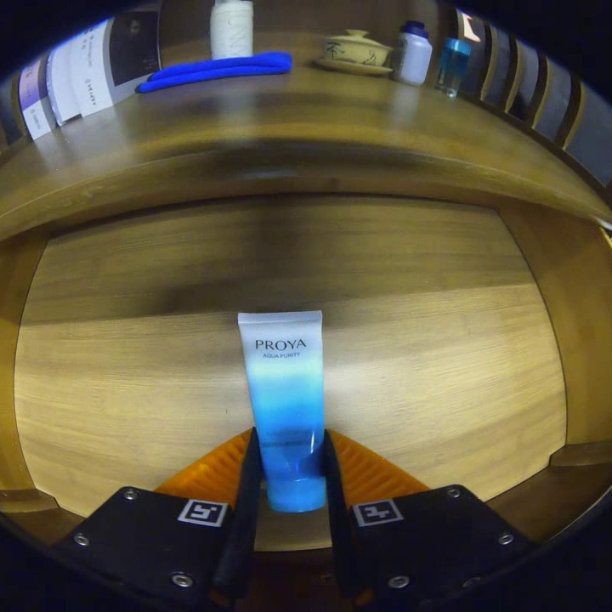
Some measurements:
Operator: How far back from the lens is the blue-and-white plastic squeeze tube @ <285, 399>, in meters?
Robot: I'd estimate 0.122 meters.
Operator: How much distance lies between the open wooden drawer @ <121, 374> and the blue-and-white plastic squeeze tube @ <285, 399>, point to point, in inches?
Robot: It comes to 4.4 inches.
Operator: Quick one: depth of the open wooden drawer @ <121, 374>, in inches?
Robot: Approximately 6.1 inches.
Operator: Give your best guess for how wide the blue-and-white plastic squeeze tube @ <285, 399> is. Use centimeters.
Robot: I'd estimate 3.4 centimeters.
